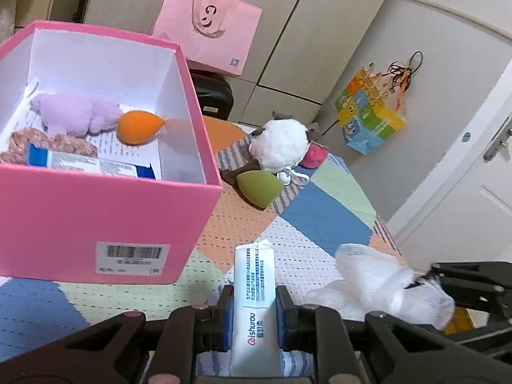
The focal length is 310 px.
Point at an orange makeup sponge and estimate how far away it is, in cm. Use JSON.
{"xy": [137, 125], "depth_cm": 32.4}
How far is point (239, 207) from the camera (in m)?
0.35
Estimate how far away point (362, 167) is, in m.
1.08
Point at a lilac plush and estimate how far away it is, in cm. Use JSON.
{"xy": [71, 114], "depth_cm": 28.0}
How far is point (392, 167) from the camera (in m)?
0.95
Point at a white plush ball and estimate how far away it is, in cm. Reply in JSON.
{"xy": [281, 145], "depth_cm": 38.9}
